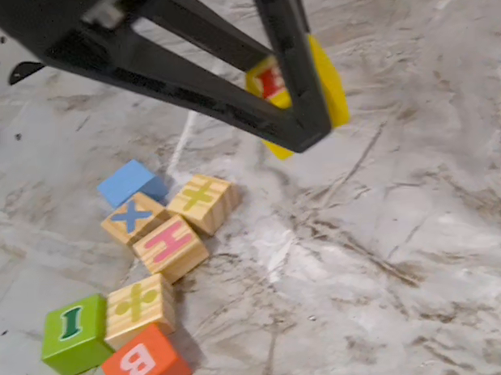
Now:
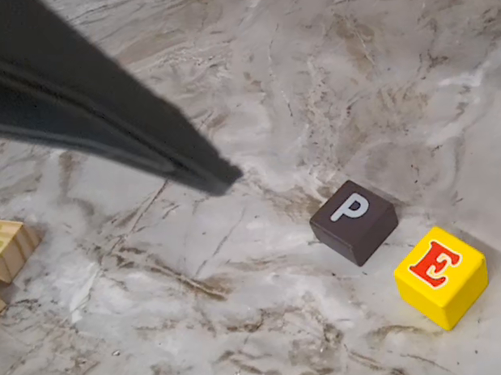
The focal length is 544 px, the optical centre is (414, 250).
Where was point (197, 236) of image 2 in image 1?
[389, 221]
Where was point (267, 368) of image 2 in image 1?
[460, 360]
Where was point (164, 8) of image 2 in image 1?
[353, 0]
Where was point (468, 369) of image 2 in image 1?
out of view
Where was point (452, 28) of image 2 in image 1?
out of view
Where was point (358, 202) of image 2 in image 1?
out of view
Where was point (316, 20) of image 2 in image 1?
out of view
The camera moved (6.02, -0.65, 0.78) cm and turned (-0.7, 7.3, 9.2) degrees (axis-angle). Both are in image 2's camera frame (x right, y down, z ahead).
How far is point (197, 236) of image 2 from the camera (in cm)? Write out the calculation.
Match in image 1: (389, 221)
Lens distortion: small
Corrected for the turn = (389, 221) rotated by (0.7, -7.3, -9.2) degrees = (314, 224)
Shift in x = 314 - 197 = 117 px
Pixels from centre = 314 - 414 = -100 px
Depth = (focal length · move right - pixels from centre · move ahead) / shift = (544 · 6.02 - (-100) · 0.78) / 117 = (3274.88 - (-78)) / 117 = 3352.88 / 117 = 28.7 cm
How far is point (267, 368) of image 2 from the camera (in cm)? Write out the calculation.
Match in image 1: (460, 360)
Lens distortion: small, but non-square pixels can throw off triangulation
Depth ≈ 23.4 cm
